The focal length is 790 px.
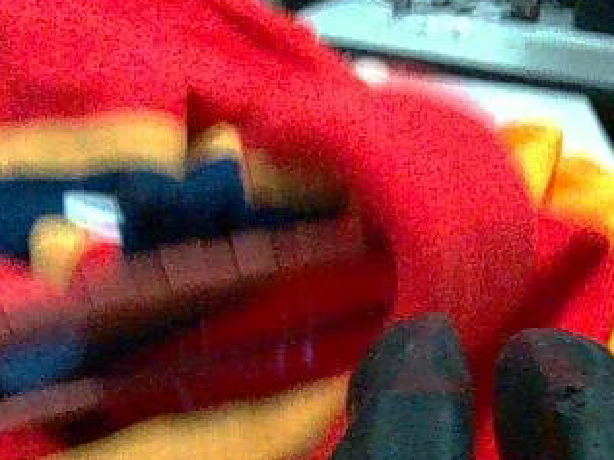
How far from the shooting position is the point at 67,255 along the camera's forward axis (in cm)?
25.5

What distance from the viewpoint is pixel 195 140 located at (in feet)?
1.093

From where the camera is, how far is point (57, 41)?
0.349m

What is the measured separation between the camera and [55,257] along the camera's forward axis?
25.6 cm

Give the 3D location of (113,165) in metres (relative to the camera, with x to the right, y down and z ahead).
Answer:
(-0.071, -0.024, 0.312)

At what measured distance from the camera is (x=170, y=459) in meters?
0.166

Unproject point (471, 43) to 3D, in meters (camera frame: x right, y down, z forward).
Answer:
(0.196, -0.221, 0.928)

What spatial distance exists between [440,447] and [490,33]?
99.0cm

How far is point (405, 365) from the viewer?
0.078 meters

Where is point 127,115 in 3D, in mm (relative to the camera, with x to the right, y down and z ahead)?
(-68, -44, 322)

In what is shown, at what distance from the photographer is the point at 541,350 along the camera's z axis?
0.263 ft

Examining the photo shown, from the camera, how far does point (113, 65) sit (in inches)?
13.27

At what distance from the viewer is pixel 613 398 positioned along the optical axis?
0.069 m
